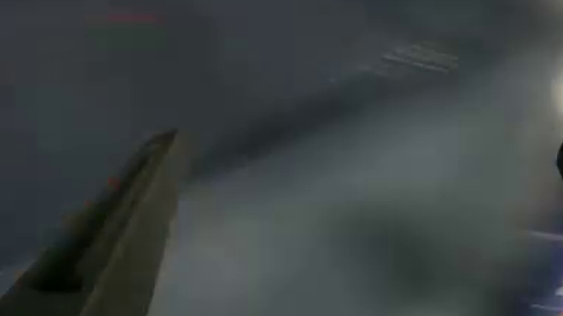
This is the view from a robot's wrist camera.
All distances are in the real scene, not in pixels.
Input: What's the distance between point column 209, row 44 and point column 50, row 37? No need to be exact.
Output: ~10 centimeters
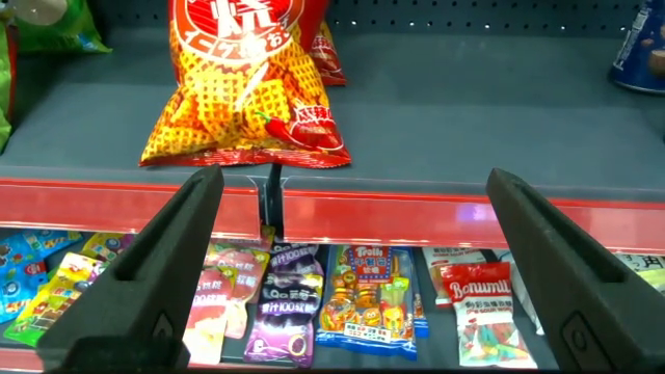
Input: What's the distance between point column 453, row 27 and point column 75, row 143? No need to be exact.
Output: ~46 centimeters
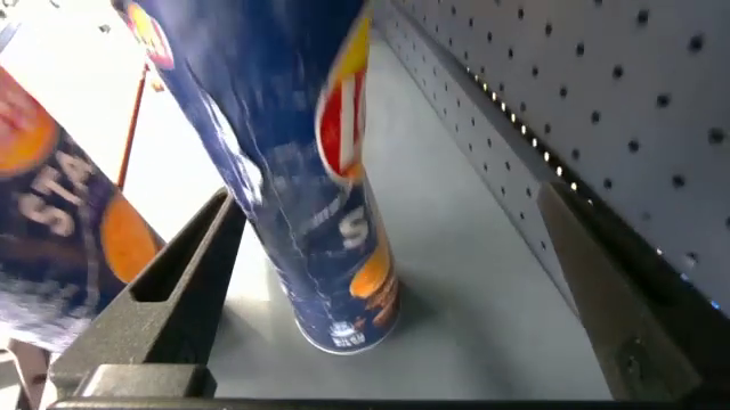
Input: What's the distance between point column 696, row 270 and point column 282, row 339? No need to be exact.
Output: ~22 centimeters
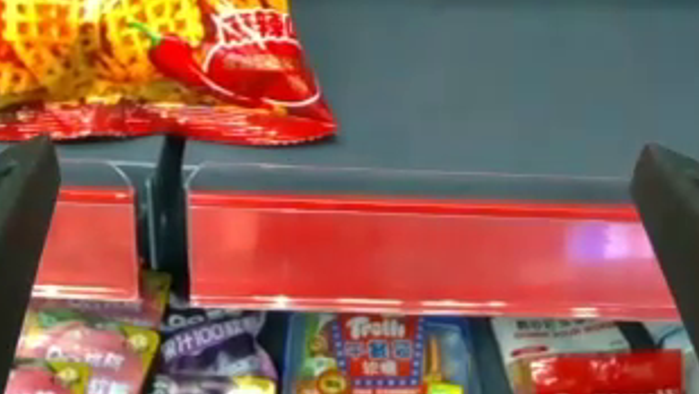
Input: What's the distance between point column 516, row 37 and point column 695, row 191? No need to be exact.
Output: ~22 centimeters
